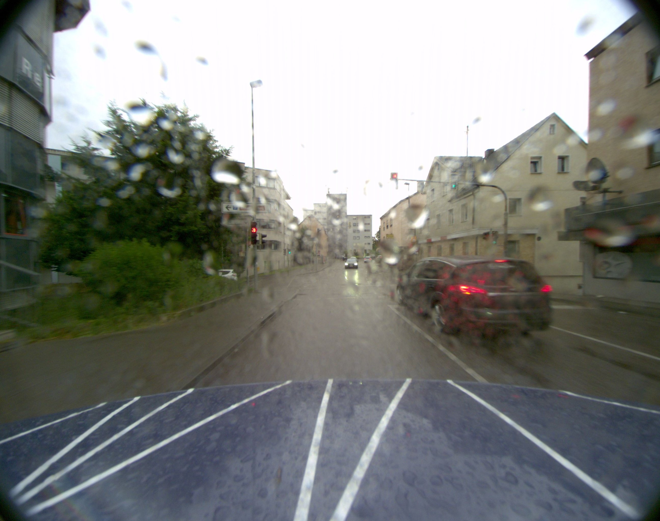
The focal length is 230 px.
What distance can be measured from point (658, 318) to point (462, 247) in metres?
11.2

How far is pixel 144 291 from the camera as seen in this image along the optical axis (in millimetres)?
5757

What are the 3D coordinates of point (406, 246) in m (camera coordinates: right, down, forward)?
(10.76, -2.40, 33.16)

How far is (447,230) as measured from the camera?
20285 mm

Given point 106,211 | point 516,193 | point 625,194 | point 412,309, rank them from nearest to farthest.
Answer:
point 412,309 < point 625,194 < point 106,211 < point 516,193

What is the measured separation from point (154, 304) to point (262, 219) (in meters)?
27.4

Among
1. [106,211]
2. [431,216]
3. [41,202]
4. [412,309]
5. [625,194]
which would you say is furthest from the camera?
[431,216]

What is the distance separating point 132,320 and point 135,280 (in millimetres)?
1466

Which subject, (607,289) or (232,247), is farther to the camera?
(232,247)

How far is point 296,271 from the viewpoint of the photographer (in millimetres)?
30112

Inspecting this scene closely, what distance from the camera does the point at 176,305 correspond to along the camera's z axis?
19.6ft

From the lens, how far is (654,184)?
7.37 metres

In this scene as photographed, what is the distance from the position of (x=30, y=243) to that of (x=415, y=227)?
28075mm

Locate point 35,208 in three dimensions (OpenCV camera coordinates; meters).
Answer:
(-11.12, -2.03, 8.72)

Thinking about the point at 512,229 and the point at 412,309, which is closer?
the point at 412,309

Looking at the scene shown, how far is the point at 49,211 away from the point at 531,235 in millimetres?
27011

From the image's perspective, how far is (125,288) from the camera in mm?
5502

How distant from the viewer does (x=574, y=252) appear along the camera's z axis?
615 inches

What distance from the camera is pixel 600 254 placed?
9.02 meters

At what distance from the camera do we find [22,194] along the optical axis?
7643 millimetres

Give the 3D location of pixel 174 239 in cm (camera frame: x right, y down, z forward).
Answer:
(-684, -105, 1008)

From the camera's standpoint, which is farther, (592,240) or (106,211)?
(106,211)

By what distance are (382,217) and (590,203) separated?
36811 millimetres
